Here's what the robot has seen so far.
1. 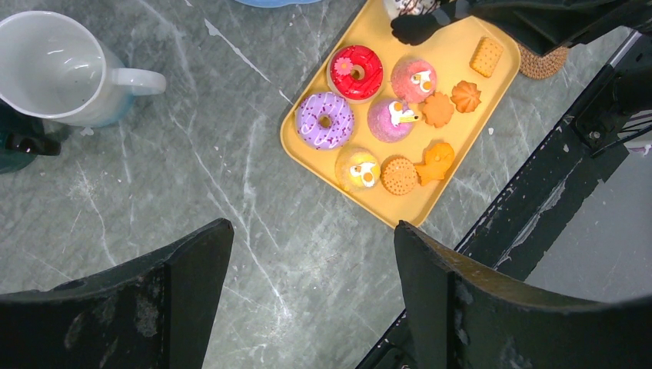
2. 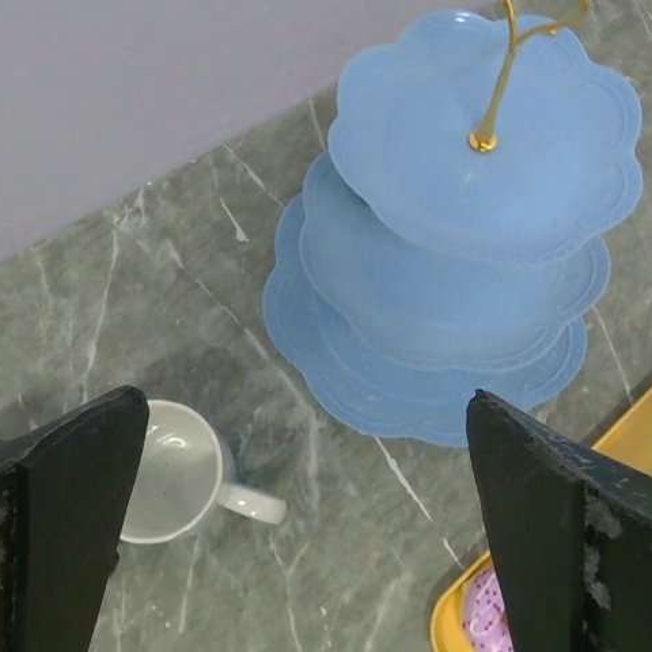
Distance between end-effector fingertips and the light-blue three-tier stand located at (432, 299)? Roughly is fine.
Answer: Roughly 0.24 m
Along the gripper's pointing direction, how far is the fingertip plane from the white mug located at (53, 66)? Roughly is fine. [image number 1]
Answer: Roughly 0.22 m
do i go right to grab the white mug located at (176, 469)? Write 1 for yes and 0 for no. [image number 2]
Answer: 0
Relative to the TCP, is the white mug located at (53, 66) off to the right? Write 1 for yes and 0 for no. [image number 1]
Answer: 0
